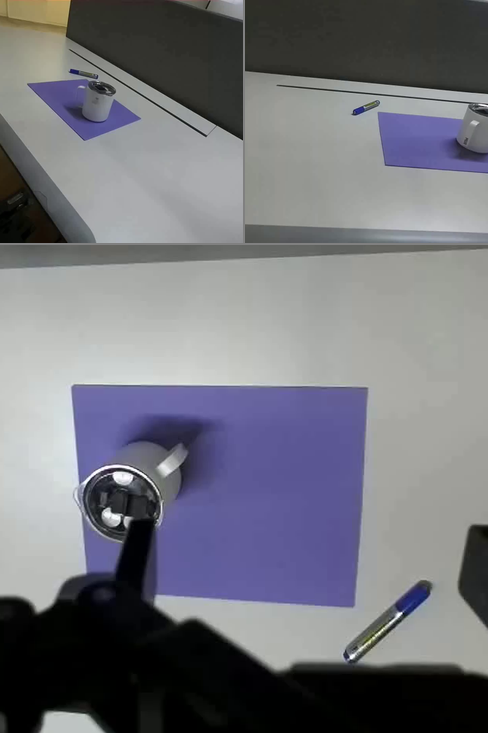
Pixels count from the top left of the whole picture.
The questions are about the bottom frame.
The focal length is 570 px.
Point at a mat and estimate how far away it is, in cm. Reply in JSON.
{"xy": [282, 467], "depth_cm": 63.9}
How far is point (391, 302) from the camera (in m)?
0.570
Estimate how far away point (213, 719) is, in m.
0.081
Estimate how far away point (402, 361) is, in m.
0.586
